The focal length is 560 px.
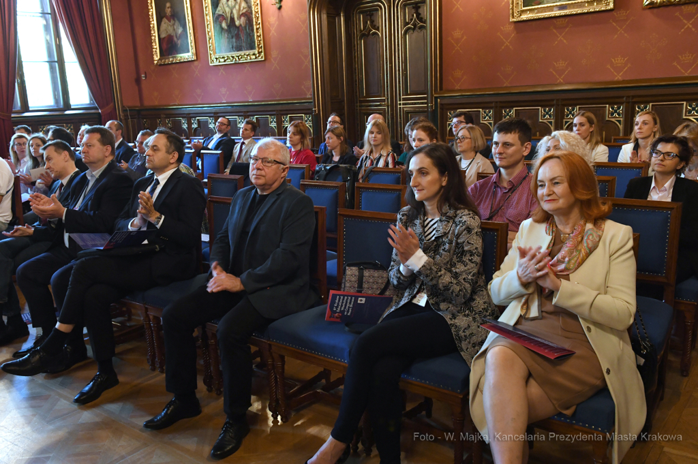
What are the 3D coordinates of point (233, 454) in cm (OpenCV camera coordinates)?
(-50, 97, 241)

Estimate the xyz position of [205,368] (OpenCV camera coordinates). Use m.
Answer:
(-0.78, 0.74, 3.02)

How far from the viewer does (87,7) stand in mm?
10672

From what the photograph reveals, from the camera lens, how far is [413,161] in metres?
2.34

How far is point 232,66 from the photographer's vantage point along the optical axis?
1023 centimetres

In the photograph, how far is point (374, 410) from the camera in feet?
6.79

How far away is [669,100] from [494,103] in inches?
80.5

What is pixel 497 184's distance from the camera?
117 inches

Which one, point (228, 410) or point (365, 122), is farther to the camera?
point (365, 122)

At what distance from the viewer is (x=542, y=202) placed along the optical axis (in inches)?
80.4

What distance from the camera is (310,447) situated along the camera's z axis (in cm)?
244

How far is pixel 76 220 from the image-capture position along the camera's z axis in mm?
3416

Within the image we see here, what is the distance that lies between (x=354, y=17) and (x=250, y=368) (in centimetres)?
764

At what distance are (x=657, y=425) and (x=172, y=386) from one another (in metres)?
2.21

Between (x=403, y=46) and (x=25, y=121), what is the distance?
23.6 ft

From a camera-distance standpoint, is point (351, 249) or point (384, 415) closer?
point (384, 415)

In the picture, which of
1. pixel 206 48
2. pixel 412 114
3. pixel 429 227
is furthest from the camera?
pixel 206 48

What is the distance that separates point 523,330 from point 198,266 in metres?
2.06

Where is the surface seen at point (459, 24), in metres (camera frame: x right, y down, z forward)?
(1.50, -2.82, 7.55)

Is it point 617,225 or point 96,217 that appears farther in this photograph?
point 96,217

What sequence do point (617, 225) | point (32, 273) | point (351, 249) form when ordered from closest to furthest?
point (617, 225) → point (351, 249) → point (32, 273)

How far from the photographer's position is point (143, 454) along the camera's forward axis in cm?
245

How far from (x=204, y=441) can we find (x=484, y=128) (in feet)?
20.2
